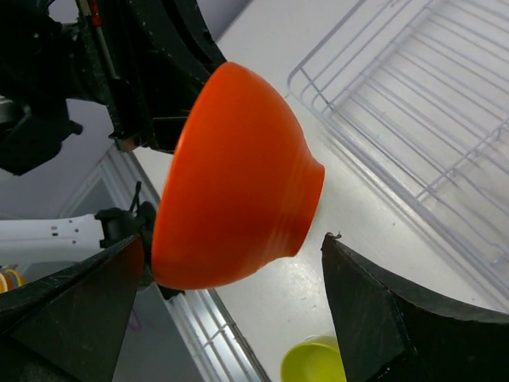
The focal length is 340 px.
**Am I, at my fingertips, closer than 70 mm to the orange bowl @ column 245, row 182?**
yes

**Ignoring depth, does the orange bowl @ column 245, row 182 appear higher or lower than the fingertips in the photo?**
higher

